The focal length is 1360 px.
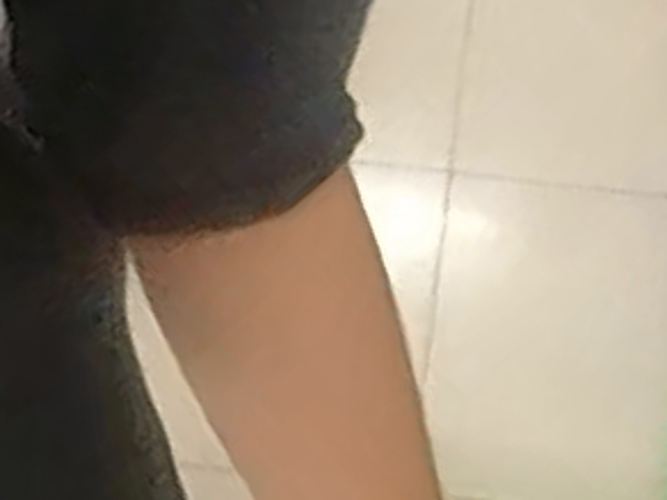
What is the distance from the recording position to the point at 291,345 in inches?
16.98

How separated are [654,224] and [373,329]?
109.2 cm

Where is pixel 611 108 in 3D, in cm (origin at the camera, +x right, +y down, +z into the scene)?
(32.3, -16.4, 156.3)

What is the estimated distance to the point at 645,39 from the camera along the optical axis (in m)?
1.57

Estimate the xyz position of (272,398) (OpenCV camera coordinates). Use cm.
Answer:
(-1.9, 4.7, 43.6)

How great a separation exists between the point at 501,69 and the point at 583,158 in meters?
0.19

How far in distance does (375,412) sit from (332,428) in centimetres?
1.5

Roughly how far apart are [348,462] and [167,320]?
7.3cm

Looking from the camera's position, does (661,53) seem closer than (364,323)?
No

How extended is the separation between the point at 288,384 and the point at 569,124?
120.9 centimetres

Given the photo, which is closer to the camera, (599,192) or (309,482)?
(309,482)

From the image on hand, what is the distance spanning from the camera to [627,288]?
1439 millimetres

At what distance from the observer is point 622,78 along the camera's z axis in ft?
5.16

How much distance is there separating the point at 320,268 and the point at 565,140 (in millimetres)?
1205

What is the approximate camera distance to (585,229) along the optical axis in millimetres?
1513

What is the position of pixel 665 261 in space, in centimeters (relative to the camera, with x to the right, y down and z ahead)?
(35.5, 1.2, 142.9)

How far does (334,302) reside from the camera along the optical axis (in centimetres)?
42.6

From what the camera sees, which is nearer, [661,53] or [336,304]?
[336,304]

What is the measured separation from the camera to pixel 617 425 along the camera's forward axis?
4.436 ft

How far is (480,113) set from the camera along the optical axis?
1.67 meters

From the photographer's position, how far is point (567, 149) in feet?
5.18
